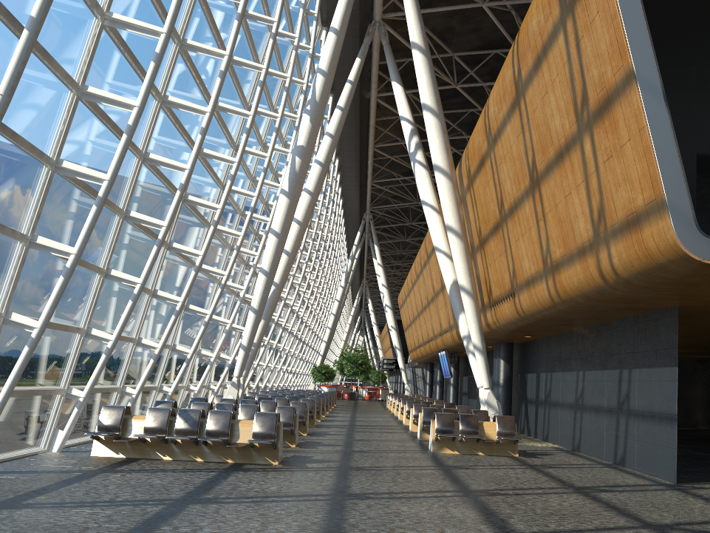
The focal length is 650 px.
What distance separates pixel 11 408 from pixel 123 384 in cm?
423

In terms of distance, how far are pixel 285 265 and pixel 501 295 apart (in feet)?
24.4

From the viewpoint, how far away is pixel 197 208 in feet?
53.1

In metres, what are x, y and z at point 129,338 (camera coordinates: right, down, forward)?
(-4.80, 1.54, 13.74)

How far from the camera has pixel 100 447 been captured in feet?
36.0

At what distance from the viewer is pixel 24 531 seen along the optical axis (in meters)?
5.62

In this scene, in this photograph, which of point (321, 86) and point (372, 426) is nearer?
point (321, 86)

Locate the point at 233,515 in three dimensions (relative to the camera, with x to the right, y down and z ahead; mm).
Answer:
(-1302, 2650, 6698)

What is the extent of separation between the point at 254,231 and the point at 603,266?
47.9 feet

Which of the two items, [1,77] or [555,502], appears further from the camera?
[555,502]

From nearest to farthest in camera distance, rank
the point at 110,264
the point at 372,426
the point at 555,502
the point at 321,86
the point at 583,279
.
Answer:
the point at 555,502
the point at 583,279
the point at 110,264
the point at 321,86
the point at 372,426

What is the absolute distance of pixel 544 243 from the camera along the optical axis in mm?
12529

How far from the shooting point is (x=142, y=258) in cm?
1350

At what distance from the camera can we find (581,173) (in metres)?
10.2

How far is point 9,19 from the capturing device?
7.65 meters

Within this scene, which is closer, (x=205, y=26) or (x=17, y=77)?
(x=17, y=77)

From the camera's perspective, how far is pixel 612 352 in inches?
553

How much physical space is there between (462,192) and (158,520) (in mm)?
14316

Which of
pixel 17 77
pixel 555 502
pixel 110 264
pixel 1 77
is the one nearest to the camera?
pixel 17 77

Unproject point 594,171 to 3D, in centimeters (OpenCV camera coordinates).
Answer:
(348, -137, 971)

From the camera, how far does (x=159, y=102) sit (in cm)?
1224

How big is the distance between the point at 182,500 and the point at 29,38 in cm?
515

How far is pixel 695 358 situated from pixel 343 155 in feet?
67.9
